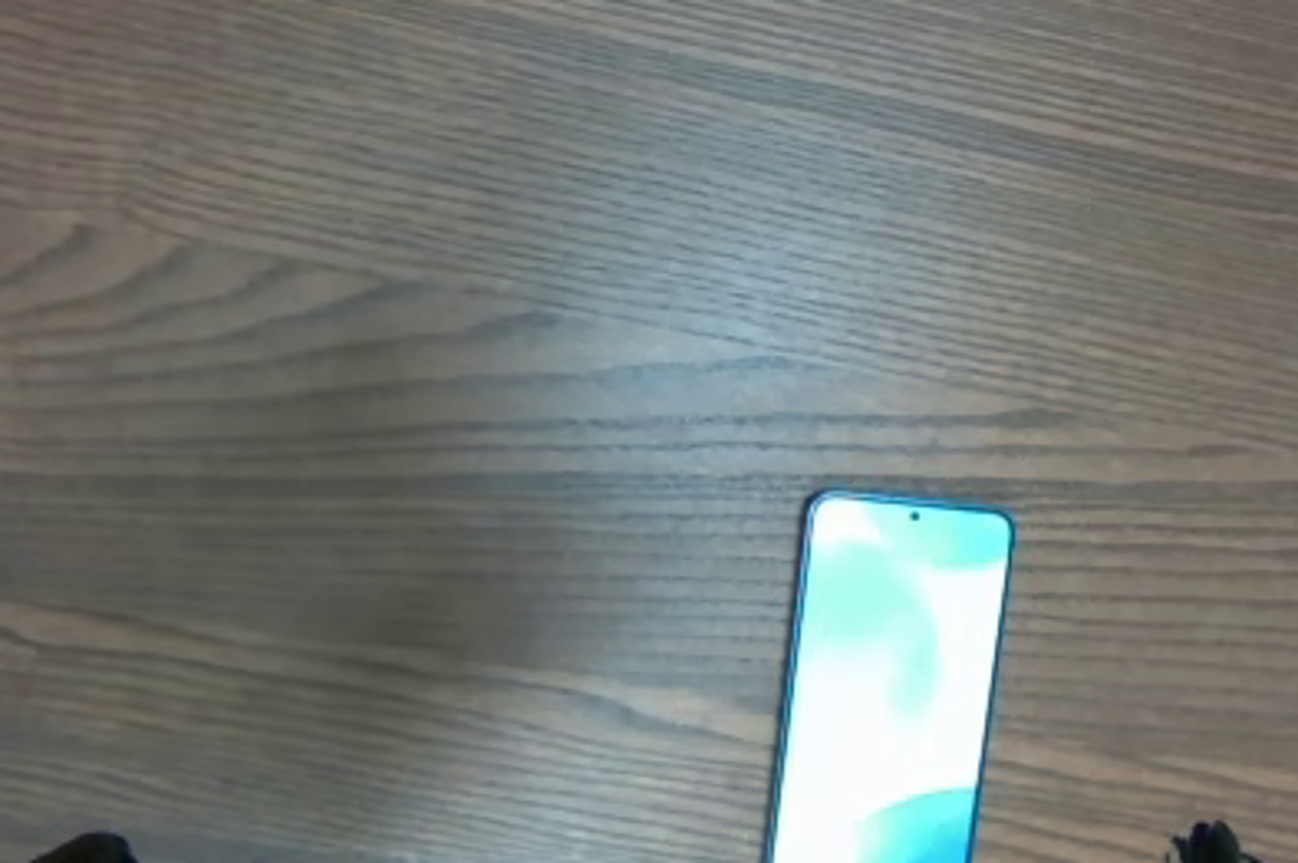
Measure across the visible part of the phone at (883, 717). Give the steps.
Actual span ≈ 7.4 cm
Edge pixels: (786, 706), (989, 730)
Span in pixels = √((989 − 786)² + (730 − 706)²) = 204 px
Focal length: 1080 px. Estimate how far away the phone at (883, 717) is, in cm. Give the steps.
Distance = focal length × actual span / span in pixels = 1080 × 7.4 / 204 = 39.2 cm
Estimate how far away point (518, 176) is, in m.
0.351
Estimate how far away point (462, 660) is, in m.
0.364
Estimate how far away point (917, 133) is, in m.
0.367
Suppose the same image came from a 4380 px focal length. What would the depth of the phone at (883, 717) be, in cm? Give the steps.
Distance = focal length × actual span / span in pixels = 4380 × 7.4 / 204 = 158.9 cm
